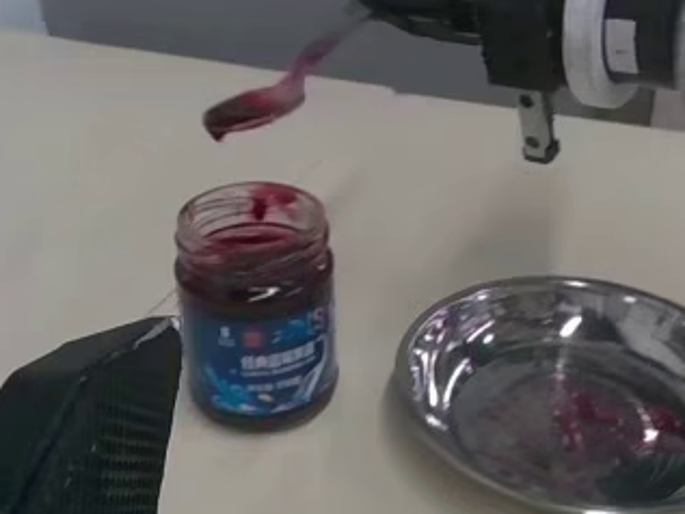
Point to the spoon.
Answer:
(284, 85)

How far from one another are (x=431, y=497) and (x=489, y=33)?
160 millimetres

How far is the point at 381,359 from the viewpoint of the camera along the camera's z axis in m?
0.36

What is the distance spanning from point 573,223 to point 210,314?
0.24 m

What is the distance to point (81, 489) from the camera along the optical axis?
0.236ft

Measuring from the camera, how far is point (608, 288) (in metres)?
0.36

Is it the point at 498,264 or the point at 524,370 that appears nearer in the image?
the point at 524,370

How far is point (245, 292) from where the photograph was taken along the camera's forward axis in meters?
0.29

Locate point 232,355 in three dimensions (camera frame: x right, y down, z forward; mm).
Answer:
(-38, 34, 299)

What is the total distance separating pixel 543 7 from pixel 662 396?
159 mm

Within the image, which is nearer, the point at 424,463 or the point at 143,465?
the point at 143,465

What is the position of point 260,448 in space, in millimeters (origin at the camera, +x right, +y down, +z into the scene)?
(-29, 70, 313)

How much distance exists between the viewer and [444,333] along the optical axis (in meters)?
0.34

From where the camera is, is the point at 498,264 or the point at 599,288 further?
the point at 498,264

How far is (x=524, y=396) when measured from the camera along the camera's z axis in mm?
334

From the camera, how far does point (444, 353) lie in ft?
1.10

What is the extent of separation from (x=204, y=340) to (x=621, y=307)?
6.81 inches

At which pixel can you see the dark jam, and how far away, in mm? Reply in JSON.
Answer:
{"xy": [251, 214], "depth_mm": 313}

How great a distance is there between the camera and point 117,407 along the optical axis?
0.264ft
